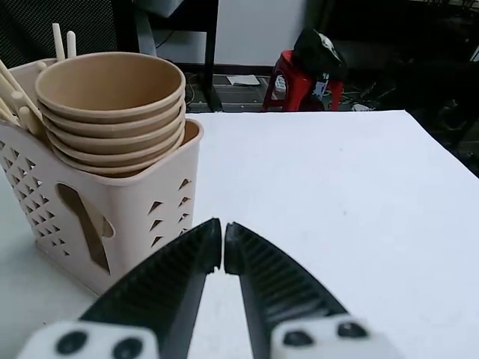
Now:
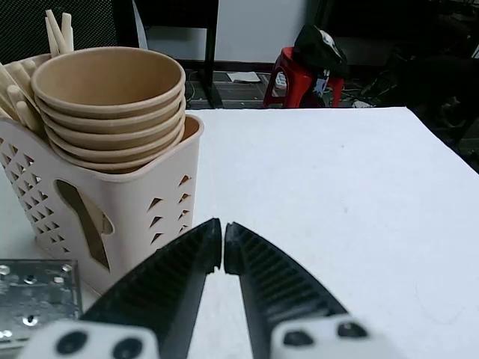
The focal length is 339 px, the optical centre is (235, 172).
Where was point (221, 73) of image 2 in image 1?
[221, 76]
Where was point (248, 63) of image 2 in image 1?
[247, 67]
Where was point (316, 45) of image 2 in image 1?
[315, 48]
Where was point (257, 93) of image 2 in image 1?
[257, 96]
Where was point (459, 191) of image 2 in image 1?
[458, 194]
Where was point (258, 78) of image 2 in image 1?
[258, 81]
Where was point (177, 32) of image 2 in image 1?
[177, 36]
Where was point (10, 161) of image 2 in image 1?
[12, 164]
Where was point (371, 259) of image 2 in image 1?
[370, 262]
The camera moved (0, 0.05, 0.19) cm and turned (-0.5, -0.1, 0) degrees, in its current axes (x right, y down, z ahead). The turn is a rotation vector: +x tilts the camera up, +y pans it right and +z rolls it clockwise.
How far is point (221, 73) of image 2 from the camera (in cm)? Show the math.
In image 1: (221, 76)
Lens distortion: small
With the camera's turn undone = (221, 76) rotated by (0.5, 0.1, 0) degrees = (222, 73)
Disparity in x = 222 - 221 = 1 px, too small to triangulate
Depth ~ 168.0 cm
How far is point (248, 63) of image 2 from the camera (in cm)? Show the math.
In image 1: (247, 67)
Lens distortion: small
With the camera's turn undone = (247, 67) rotated by (0.5, 0.1, 0) degrees = (248, 64)
Disparity in y = 64 - 63 = 1 px, too small to triangulate
Depth ~ 164.8 cm
